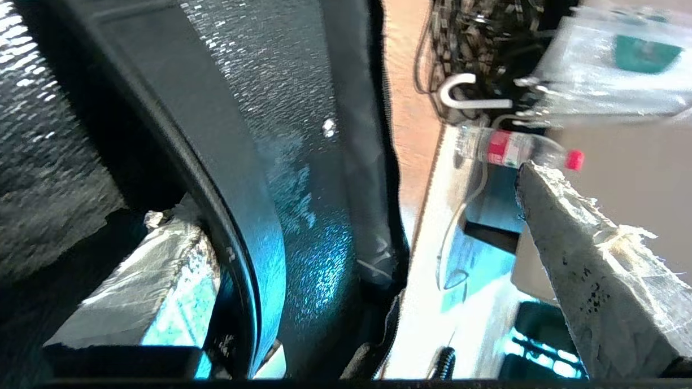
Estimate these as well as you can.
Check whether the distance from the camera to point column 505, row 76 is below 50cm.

nope

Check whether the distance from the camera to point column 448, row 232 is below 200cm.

yep

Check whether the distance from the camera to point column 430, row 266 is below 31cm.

nope

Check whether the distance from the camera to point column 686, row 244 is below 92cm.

yep

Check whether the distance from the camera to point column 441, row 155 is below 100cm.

yep

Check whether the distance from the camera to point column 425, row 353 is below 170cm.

yep

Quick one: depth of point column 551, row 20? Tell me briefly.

About 62.0cm.

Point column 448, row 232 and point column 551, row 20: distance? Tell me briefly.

I'd say 41.7cm.

